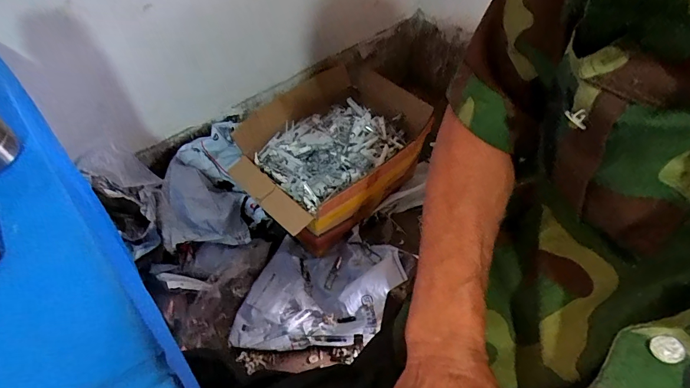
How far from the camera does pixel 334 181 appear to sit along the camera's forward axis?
3.093ft

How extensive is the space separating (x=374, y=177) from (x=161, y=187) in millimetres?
498

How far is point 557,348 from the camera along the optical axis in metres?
0.263

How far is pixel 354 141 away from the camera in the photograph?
1.013 m

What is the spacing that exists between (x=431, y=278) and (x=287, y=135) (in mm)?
782

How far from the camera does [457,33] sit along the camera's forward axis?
1.245 m

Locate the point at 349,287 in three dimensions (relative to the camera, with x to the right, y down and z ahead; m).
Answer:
(0.011, 0.229, 0.907)

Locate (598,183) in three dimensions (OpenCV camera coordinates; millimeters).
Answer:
(160, -7, 234)

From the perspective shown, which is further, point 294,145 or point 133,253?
point 294,145

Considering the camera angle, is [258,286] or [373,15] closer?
[258,286]

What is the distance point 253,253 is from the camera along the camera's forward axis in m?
0.937

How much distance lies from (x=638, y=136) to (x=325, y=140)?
2.742 feet

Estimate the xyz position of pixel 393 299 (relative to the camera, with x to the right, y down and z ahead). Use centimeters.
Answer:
(6.7, 14.8, 52.0)

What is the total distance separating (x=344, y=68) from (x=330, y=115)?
212 millimetres

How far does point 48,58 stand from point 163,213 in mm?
365

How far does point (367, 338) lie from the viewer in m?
0.864

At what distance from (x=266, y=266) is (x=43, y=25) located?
0.655 metres

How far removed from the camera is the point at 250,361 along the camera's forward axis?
853 mm

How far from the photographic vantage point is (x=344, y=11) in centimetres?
101.6

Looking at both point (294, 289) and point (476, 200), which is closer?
point (476, 200)

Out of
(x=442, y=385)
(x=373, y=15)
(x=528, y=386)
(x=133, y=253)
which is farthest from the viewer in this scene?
(x=373, y=15)

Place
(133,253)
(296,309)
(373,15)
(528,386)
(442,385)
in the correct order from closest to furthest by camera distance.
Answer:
(442,385)
(528,386)
(133,253)
(296,309)
(373,15)

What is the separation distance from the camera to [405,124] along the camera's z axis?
1.078m
